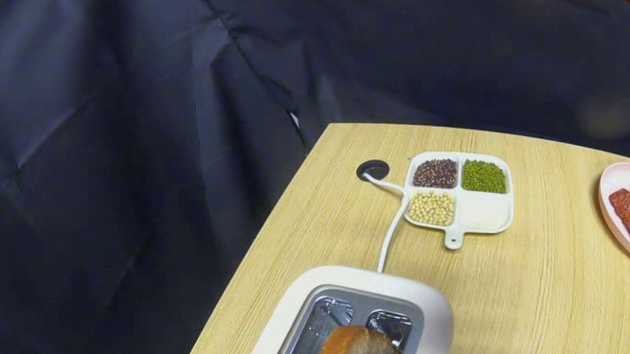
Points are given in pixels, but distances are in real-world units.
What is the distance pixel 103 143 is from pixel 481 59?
0.771 m

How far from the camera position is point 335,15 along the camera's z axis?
1.966 feet

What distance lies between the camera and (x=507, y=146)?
0.468 m

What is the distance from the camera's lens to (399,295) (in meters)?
0.173

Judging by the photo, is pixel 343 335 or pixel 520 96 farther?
pixel 520 96

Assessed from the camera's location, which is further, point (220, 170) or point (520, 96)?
point (220, 170)

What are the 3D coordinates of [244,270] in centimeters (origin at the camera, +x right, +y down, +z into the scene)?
(-11.1, 16.2, 45.3)

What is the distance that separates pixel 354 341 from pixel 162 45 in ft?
2.625

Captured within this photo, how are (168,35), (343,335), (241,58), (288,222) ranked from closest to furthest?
(343,335) → (288,222) → (168,35) → (241,58)

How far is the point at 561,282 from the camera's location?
0.263m

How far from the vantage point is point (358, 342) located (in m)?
0.126

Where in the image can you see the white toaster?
[434, 334]

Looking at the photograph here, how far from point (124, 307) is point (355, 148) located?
615mm

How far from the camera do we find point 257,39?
72.0 cm

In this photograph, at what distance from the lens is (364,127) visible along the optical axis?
2.058 feet

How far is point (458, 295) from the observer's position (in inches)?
12.04

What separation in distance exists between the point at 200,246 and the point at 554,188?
0.774 meters

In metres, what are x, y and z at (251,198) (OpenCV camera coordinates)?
(-0.179, 0.065, 0.865)
